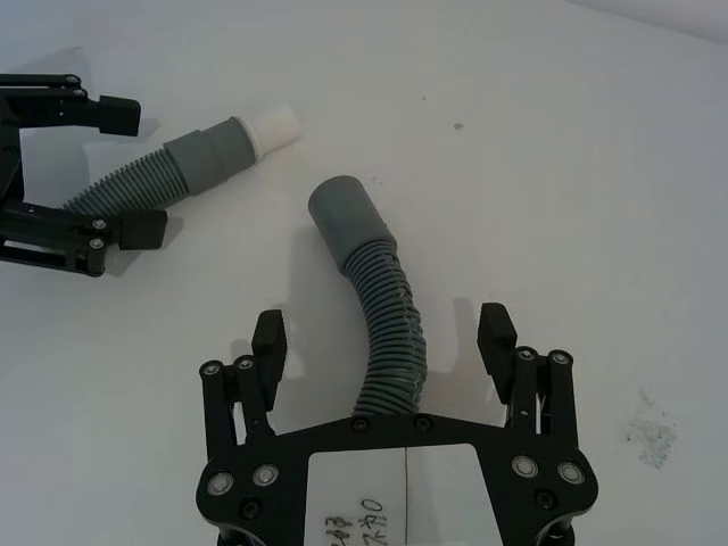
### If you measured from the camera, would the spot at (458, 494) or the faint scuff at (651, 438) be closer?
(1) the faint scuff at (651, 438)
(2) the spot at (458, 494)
(2)

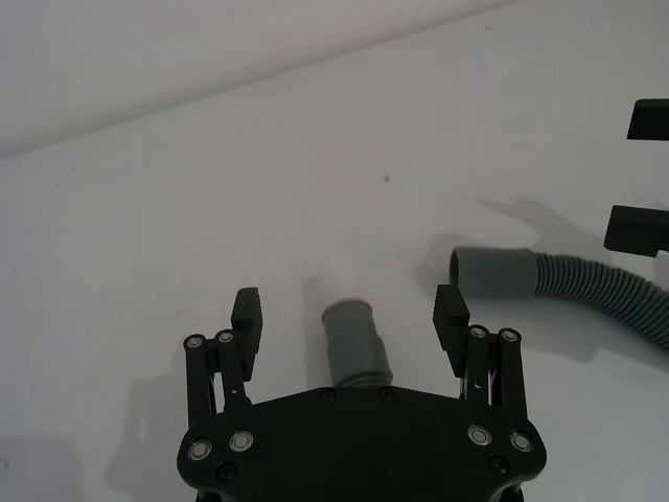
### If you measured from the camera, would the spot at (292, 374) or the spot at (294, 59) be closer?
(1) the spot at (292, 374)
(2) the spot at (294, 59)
(1)

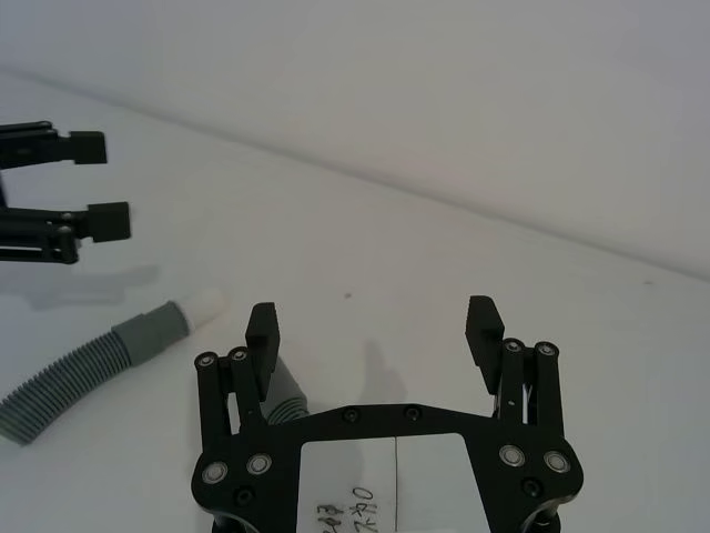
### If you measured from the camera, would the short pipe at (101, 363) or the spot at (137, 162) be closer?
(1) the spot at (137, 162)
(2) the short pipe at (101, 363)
(2)

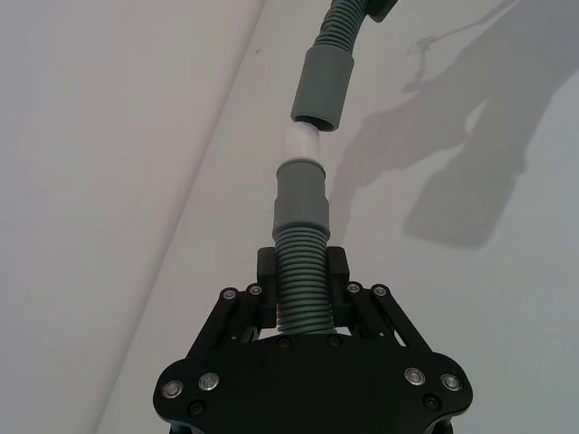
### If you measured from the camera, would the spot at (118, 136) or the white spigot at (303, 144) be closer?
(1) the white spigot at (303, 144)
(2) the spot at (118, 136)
(1)

